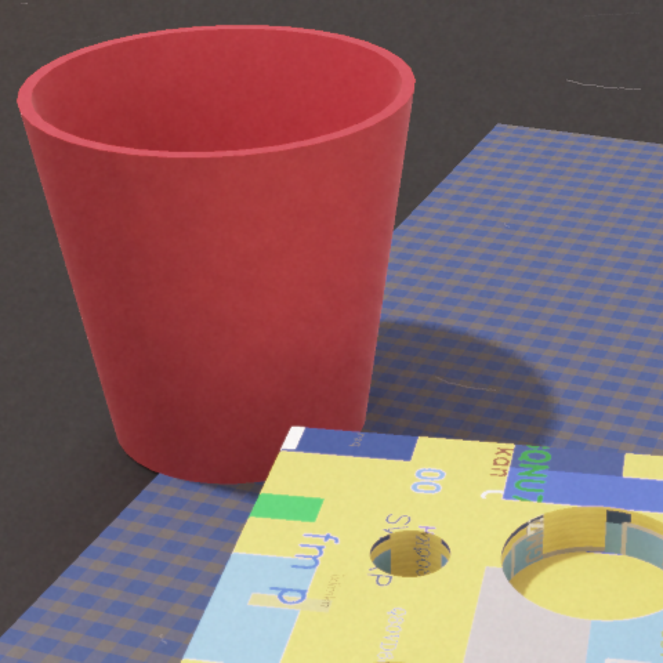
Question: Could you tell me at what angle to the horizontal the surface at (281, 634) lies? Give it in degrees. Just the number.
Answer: 0

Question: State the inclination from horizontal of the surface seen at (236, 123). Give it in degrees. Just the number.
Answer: 81

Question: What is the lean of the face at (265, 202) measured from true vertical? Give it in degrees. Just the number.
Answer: 9

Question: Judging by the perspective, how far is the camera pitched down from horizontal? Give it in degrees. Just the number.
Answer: 28

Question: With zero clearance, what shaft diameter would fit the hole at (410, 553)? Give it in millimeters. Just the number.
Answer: 15

